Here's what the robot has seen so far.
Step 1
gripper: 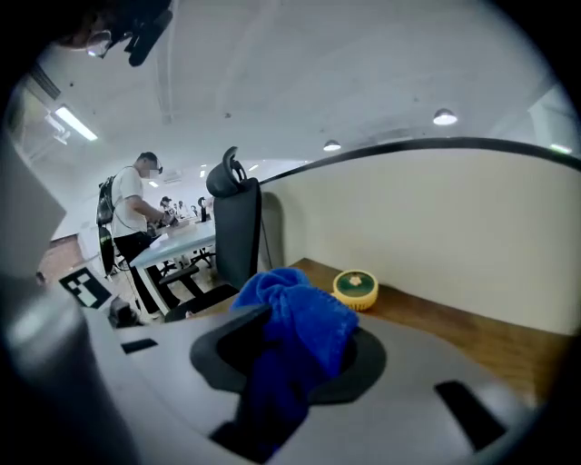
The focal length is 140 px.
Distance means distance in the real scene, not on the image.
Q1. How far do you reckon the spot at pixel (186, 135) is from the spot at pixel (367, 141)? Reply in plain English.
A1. Straight-line distance, the spot at pixel (186, 135) to the spot at pixel (367, 141): 5.77 m.

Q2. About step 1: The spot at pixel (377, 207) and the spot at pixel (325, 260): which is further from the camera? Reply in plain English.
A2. Of the spot at pixel (377, 207) and the spot at pixel (325, 260), the one with the larger depth is the spot at pixel (325, 260).

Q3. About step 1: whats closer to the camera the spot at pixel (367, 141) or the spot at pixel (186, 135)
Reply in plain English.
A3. Comparing how far the spot at pixel (367, 141) and the spot at pixel (186, 135) are from the camera, the nearer is the spot at pixel (186, 135).

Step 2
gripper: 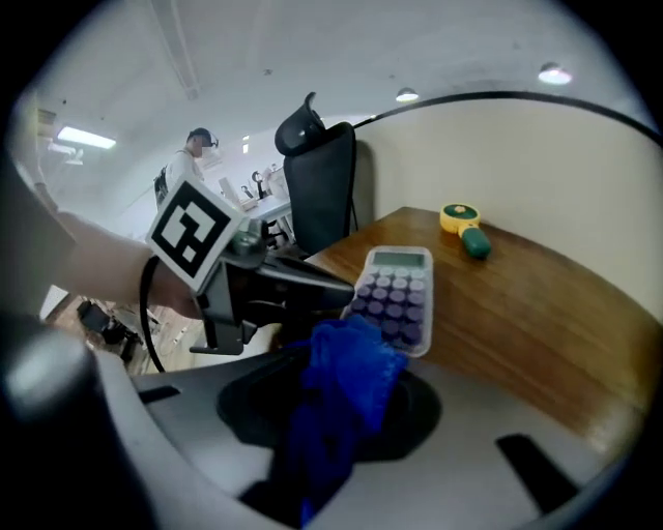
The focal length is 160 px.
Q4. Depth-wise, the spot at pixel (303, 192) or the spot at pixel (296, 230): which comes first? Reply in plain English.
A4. Between the spot at pixel (296, 230) and the spot at pixel (303, 192), the nearer to the camera turns out to be the spot at pixel (303, 192).

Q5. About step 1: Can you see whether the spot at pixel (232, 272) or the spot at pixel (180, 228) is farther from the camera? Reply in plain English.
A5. Given the spot at pixel (232, 272) and the spot at pixel (180, 228), the farther one from the lens is the spot at pixel (180, 228).

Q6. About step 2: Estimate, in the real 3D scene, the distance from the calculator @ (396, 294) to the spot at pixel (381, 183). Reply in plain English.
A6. The 3D distance between the calculator @ (396, 294) and the spot at pixel (381, 183) comes to 0.44 m.

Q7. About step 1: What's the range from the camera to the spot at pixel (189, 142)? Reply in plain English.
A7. The spot at pixel (189, 142) has a depth from the camera of 2.37 m.

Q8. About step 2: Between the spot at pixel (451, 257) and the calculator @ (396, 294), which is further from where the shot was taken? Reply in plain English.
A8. When the calculator @ (396, 294) and the spot at pixel (451, 257) are compared by camera distance, the farther is the spot at pixel (451, 257).

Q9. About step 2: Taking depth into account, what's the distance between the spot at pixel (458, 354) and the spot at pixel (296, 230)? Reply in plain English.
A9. The spot at pixel (458, 354) and the spot at pixel (296, 230) sit about 0.83 m from each other.

